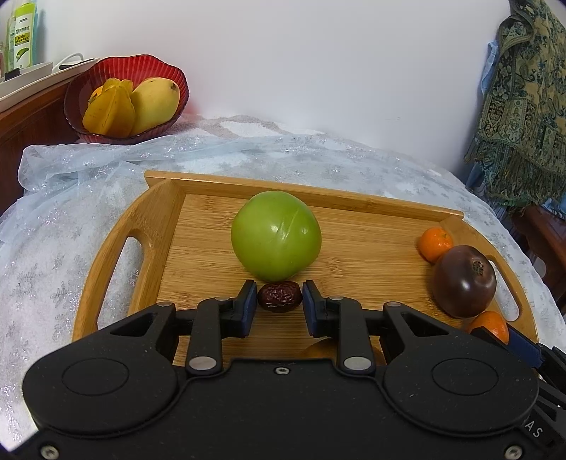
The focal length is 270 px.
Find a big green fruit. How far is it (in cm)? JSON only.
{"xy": [276, 234], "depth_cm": 15.7}
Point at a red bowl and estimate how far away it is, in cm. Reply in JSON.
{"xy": [140, 67], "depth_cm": 38.3}
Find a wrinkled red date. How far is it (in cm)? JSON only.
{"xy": [278, 297], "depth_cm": 16.2}
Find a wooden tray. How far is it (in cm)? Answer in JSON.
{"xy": [370, 261], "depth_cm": 22.4}
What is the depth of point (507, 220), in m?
0.547
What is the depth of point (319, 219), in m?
0.253
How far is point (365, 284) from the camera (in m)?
0.204
